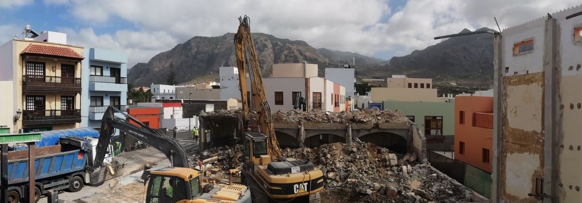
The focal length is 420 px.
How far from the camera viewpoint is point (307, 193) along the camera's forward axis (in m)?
13.1

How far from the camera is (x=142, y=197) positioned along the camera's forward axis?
1423cm

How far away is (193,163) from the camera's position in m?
21.9

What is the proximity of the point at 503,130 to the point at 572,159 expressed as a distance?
2137 millimetres

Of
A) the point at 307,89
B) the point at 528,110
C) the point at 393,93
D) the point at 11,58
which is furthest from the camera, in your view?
the point at 393,93

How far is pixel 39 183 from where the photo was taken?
1331cm

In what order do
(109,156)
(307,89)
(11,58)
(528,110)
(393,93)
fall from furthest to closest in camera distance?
(393,93), (307,89), (11,58), (109,156), (528,110)

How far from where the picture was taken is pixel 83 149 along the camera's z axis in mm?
15039

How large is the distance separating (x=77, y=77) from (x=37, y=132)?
23972mm

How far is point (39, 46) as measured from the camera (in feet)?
83.5

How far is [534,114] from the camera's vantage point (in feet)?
30.9

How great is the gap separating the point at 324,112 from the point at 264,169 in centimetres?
1306

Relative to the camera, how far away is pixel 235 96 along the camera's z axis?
188 ft

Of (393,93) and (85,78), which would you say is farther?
(393,93)

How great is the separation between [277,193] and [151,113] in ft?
91.1

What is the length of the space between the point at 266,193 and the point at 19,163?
7.75 metres

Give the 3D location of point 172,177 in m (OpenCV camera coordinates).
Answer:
(-2.72, 1.74, 9.28)

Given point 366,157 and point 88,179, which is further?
point 366,157

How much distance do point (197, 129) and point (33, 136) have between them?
33462mm

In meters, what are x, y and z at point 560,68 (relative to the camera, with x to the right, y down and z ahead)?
(5.44, -0.66, 8.93)

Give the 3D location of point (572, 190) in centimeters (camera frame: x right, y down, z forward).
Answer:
(553, 177, 856)

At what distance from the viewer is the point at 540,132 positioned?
30.2ft

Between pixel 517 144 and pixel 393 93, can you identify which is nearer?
pixel 517 144
